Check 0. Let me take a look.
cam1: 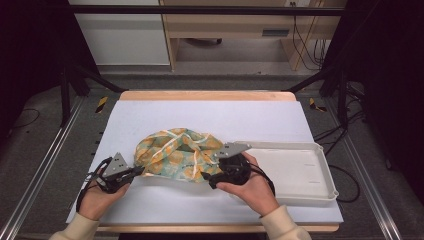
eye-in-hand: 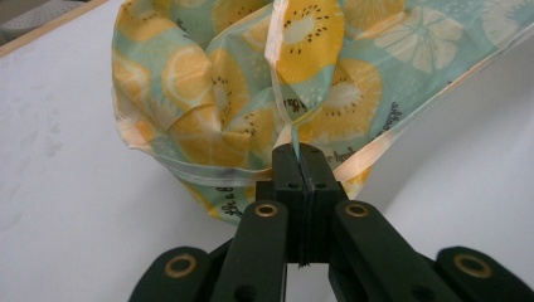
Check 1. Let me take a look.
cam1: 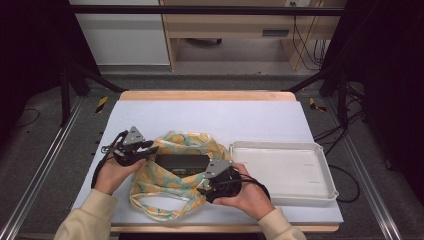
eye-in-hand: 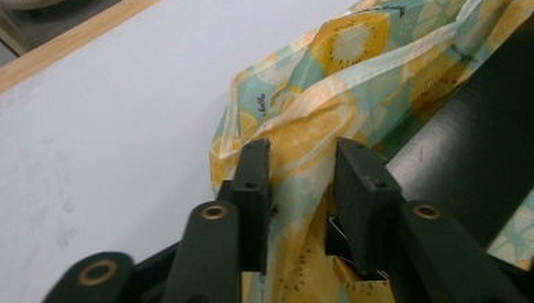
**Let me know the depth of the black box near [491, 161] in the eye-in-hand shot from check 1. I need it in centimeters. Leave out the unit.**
13

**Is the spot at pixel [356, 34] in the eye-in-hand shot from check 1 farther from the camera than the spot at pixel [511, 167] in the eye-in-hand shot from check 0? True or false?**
False.

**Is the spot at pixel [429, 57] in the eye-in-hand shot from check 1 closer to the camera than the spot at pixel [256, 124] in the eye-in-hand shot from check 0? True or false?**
False.

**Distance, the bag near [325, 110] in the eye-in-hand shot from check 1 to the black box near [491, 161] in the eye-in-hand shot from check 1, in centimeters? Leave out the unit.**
8

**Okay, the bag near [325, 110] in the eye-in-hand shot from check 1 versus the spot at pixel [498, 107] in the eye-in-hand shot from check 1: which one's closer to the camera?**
bag near [325, 110] in the eye-in-hand shot from check 1

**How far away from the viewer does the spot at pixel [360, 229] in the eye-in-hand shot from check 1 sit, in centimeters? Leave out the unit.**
8

